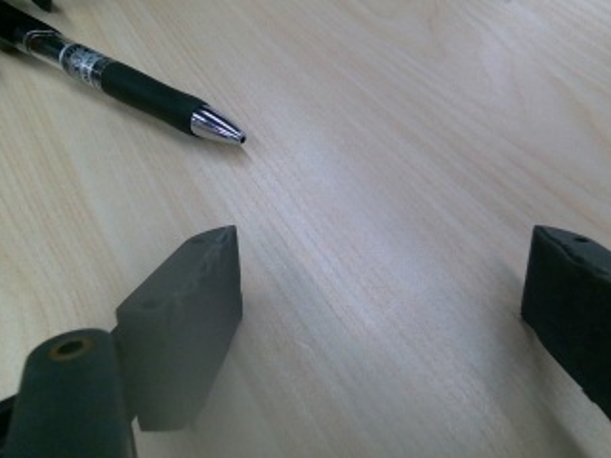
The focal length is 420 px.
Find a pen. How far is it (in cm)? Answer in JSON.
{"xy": [20, 31], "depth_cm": 14.4}
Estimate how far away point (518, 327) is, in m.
0.103
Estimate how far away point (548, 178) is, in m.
0.125
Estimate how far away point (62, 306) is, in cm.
10.6
